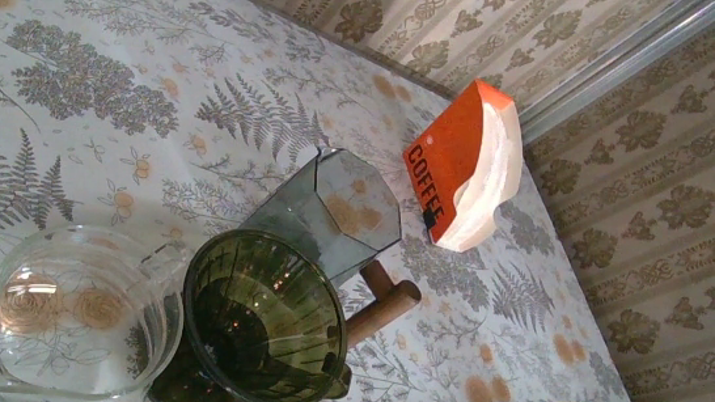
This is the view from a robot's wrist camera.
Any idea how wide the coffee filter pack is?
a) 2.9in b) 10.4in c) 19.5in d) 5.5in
d)
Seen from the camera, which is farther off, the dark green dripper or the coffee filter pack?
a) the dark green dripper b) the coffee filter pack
b)
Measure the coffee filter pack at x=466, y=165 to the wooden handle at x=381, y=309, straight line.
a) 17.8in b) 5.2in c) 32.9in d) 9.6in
d)
